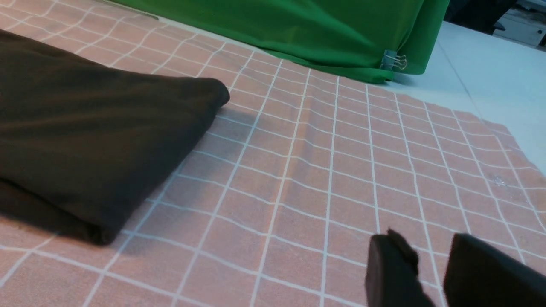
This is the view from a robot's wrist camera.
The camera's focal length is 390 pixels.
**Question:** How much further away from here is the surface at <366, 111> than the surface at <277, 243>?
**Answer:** 23.7 centimetres

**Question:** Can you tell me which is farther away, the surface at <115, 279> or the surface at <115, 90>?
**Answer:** the surface at <115, 90>

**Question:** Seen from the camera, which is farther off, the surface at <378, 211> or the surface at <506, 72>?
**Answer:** the surface at <506, 72>

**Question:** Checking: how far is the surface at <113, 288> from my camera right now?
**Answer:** 24.5 centimetres

